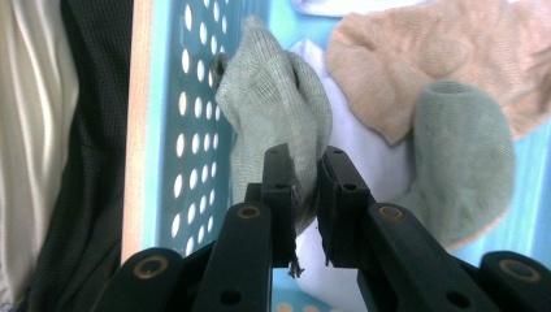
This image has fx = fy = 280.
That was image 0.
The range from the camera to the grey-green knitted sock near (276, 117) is 92 mm.
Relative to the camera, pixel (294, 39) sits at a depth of 162 mm.
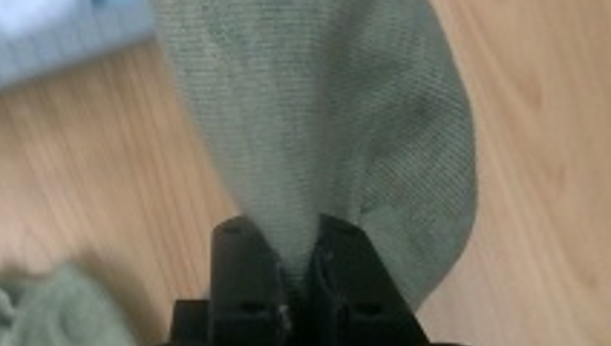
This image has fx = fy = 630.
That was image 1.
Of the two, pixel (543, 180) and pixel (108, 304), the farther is pixel (543, 180).
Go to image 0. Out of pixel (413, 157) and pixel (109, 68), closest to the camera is pixel (413, 157).
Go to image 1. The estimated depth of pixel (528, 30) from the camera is 296 mm.
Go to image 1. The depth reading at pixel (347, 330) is 76 mm.
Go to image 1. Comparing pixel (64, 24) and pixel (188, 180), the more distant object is pixel (188, 180).
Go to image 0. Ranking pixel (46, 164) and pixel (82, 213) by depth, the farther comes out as pixel (82, 213).
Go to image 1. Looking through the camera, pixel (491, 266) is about 286 mm away.
